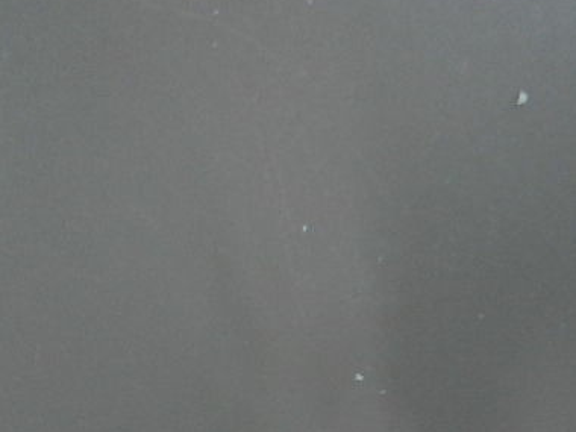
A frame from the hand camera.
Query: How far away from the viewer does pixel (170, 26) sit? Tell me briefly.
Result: Approximately 22.6 centimetres.
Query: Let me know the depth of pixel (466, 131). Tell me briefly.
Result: 21.6 centimetres or so.
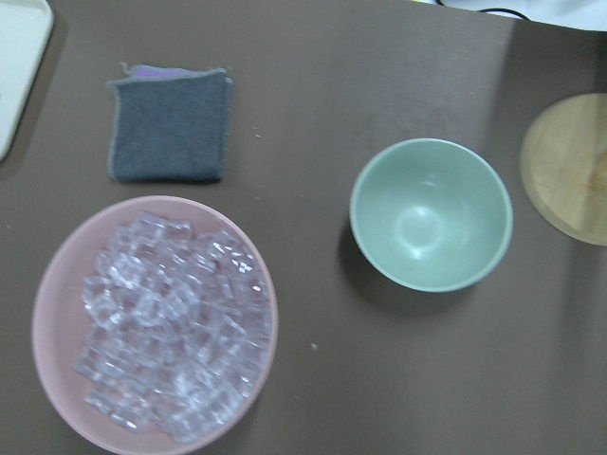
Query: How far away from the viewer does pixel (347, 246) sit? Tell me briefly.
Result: Approximately 43.5 centimetres.
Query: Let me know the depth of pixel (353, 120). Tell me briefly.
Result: 46.3 centimetres or so.
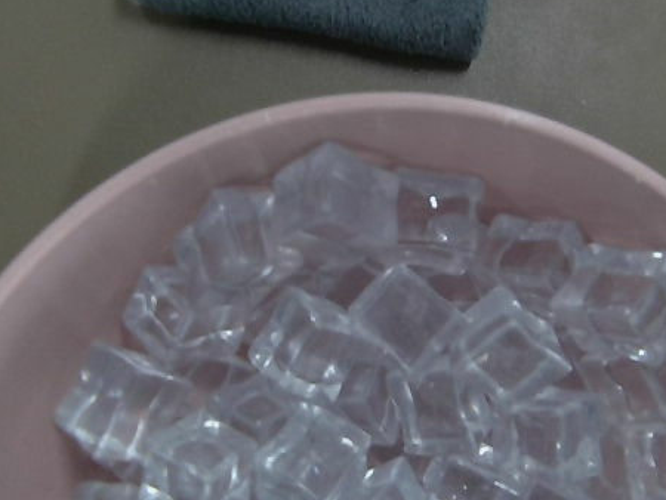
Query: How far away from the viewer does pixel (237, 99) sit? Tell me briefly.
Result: Approximately 24.0 centimetres.
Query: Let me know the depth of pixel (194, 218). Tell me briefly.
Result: 16.9 centimetres or so.
